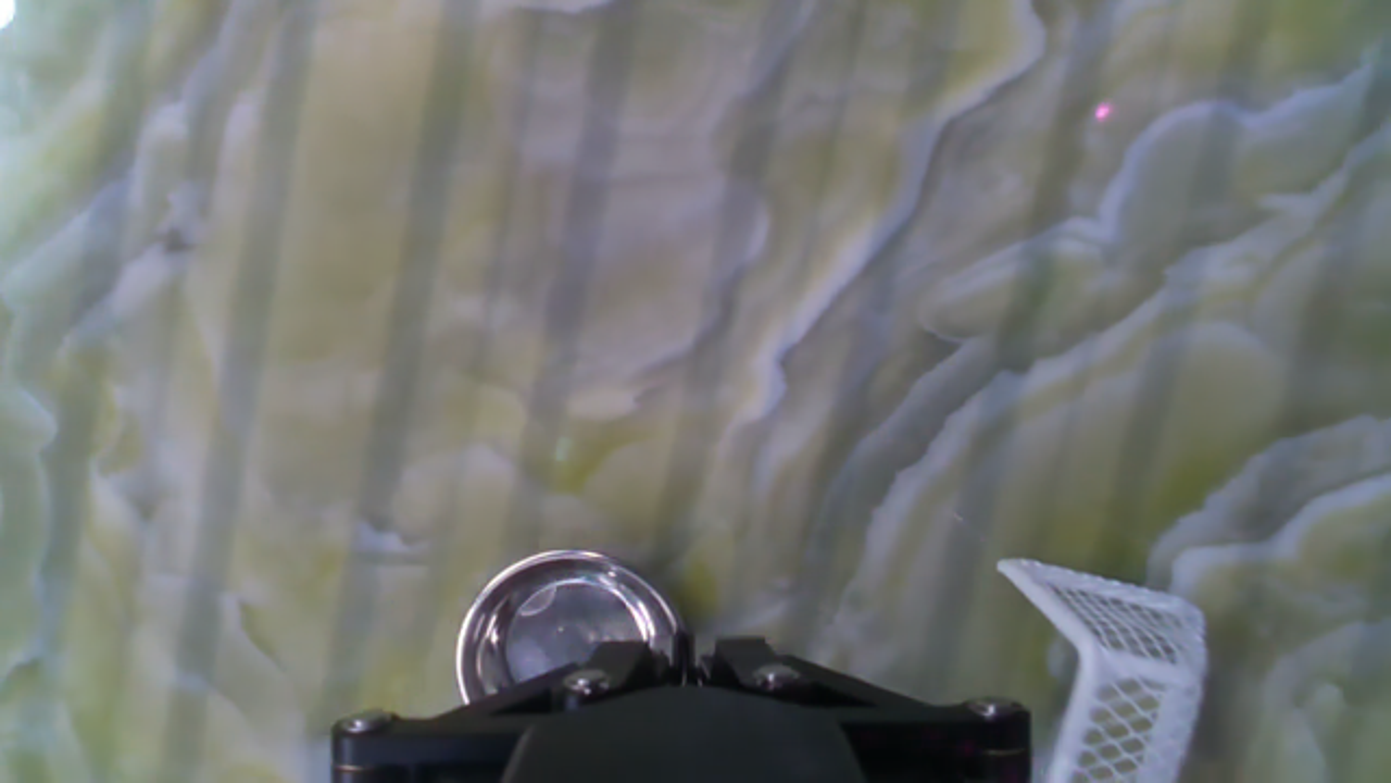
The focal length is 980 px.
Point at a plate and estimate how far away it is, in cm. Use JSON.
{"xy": [550, 620], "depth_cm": 26.3}
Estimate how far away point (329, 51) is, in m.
0.250
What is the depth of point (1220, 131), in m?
0.259
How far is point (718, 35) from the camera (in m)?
0.252
